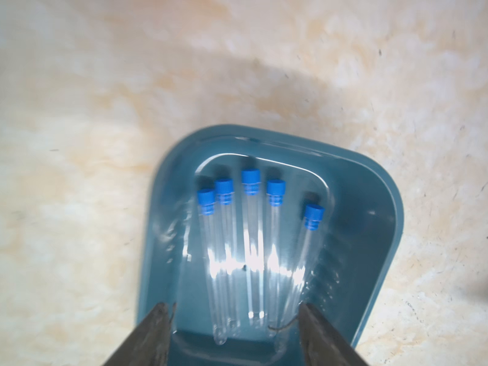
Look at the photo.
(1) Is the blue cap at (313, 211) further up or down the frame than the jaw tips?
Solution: up
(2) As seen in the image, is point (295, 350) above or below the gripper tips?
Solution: below
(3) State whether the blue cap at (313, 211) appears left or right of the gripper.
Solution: right
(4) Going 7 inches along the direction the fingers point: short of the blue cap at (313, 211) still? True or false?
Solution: false
